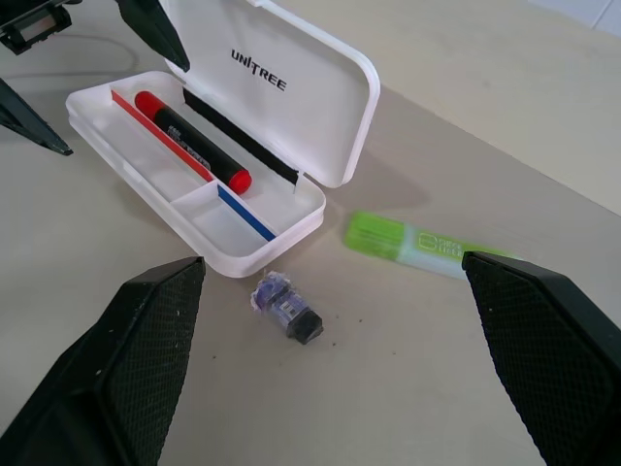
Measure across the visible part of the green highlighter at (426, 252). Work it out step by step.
Real size ≈ 2.2 cm
Edges: (422, 268), (432, 233)
Size in the image = sqrt((432 - 422)^2 + (268 - 233)^2) = 36 px
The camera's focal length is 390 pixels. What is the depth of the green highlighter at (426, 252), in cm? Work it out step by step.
Depth = focal length * real size / size in the image = 390 * 2.2 / 36 = 23.8 cm
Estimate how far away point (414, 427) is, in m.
0.169
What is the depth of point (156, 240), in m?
0.214
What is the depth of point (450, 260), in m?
0.220
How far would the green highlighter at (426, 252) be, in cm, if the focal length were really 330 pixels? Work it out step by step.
Depth = focal length * real size / size in the image = 330 * 2.2 / 36 = 20.2 cm
